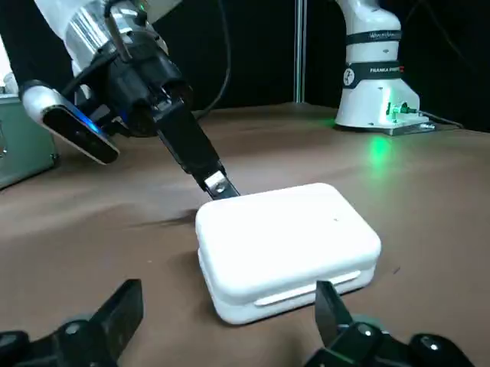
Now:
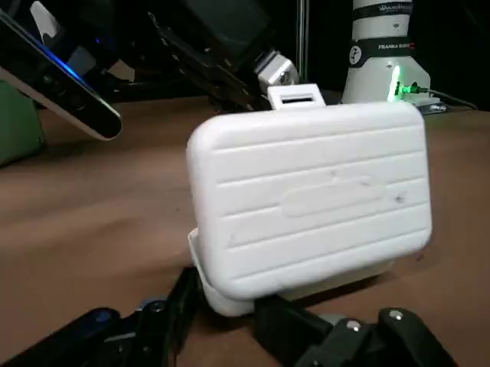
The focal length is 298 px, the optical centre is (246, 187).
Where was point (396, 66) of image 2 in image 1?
[387, 88]
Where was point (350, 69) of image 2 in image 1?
[344, 90]
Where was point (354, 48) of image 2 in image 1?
[348, 71]
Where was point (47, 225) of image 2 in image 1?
[69, 237]
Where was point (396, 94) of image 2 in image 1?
[387, 114]
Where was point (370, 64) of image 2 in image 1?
[362, 86]
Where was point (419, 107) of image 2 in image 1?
[408, 126]
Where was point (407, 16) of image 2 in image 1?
[396, 42]
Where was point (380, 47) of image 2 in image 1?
[371, 70]
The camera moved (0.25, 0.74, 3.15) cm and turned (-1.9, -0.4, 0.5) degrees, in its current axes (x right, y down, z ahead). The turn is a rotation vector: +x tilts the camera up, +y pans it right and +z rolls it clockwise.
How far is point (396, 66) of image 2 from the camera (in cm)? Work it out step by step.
Same point in image 1: (387, 88)
Lens distortion: small
Corrected for the turn = (387, 88) rotated by (1.9, 0.4, -0.5) degrees = (390, 75)
Shift in y = 75 - 66 = 9 px, too small to triangulate
Depth by eye ≈ 59.7 cm
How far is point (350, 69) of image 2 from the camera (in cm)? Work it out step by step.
Same point in image 1: (344, 90)
Lens distortion: small
Corrected for the turn = (344, 90) rotated by (1.9, 0.4, -0.5) degrees = (347, 78)
Shift in y = 78 - 69 = 9 px, too small to triangulate
Depth by eye ≈ 65.3 cm
